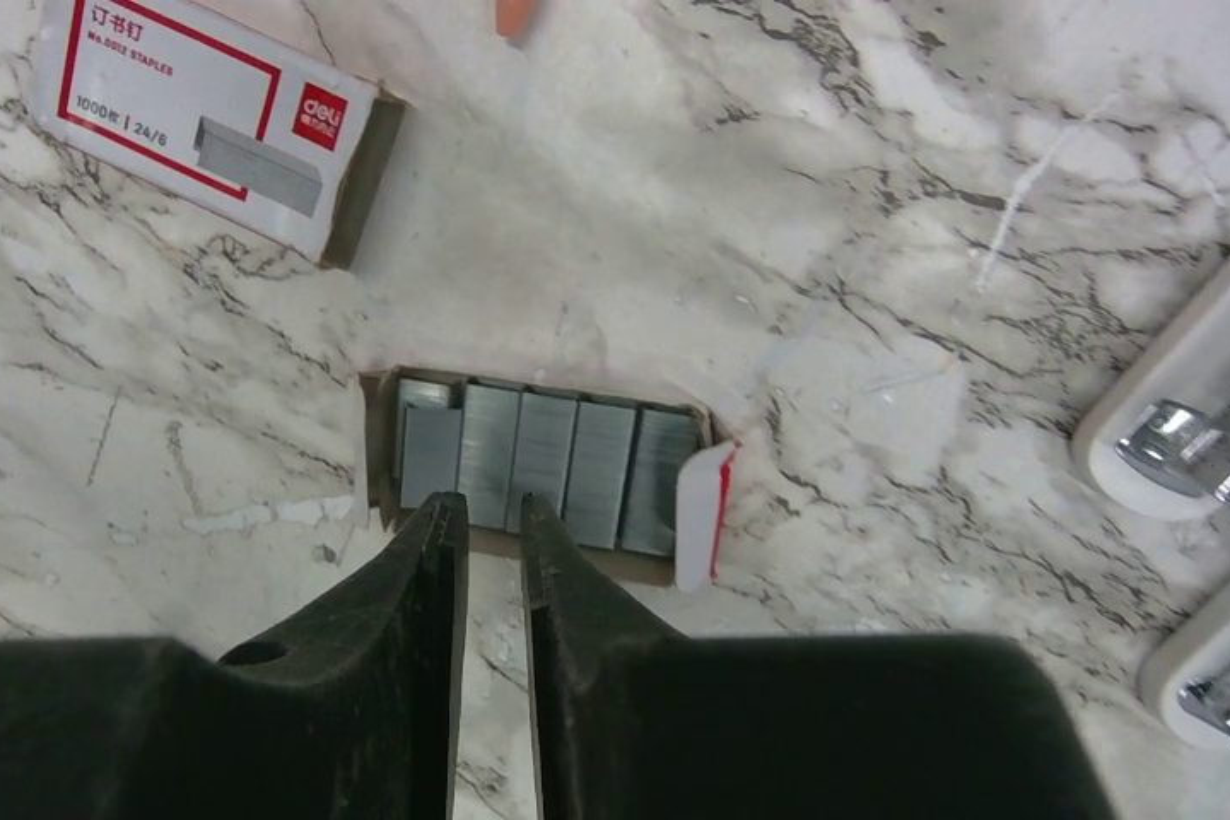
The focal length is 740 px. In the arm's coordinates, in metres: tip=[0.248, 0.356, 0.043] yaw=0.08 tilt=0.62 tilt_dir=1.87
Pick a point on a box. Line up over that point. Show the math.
Box: at (185, 98)
Spot straight below the gripper: (511, 471)
Offset right in the picture ≈ -0.063 m
Offset up in the picture ≈ 0.080 m
Picture right, in the arm's axes = (cos(yaw), sin(yaw)) = (cos(0.08), sin(0.08)) = (0.997, 0.080)
Picture up, in the arm's axes = (-sin(yaw), cos(yaw)) = (-0.080, 0.997)
Move = offset right * picture right + offset up * picture up = -0.063 * (0.997, 0.080) + 0.080 * (-0.080, 0.997) = (-0.069, 0.075) m
Target = tip + move = (0.248, 0.356) + (-0.069, 0.075) = (0.179, 0.431) m
Distance to move = sqrt((-0.069)^2 + 0.075^2) = 0.102 m
Lined up before the move (within 0.02 m)? 0.102 >= 0.02, so no
